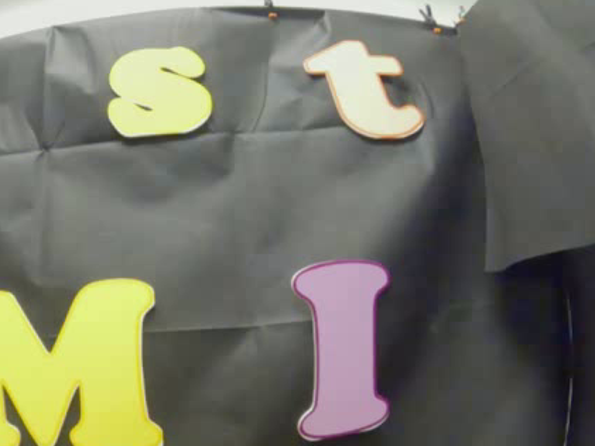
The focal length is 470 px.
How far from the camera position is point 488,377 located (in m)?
0.821

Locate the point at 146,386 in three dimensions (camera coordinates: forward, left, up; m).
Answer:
(0.677, 0.245, -0.305)

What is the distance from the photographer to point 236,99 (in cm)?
98.5

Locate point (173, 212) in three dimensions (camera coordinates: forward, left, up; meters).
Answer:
(0.831, 0.228, 0.025)

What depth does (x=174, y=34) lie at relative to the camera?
1.057m

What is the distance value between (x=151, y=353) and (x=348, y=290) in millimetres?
372

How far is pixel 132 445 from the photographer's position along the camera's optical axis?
62.8cm

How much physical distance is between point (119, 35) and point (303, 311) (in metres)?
0.879

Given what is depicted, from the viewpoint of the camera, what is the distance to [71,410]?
635 millimetres

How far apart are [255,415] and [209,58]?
89.4 centimetres

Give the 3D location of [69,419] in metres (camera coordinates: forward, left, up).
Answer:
(0.626, 0.374, -0.372)

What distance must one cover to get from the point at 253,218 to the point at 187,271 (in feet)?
0.565

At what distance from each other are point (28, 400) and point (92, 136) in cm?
62.4

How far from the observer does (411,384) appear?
0.783 m

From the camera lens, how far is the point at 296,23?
3.815 feet

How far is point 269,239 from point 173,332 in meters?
0.262

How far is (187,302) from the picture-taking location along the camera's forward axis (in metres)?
0.753

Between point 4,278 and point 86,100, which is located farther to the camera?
point 86,100

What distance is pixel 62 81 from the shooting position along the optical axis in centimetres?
93.1

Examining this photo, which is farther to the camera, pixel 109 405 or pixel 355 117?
pixel 355 117
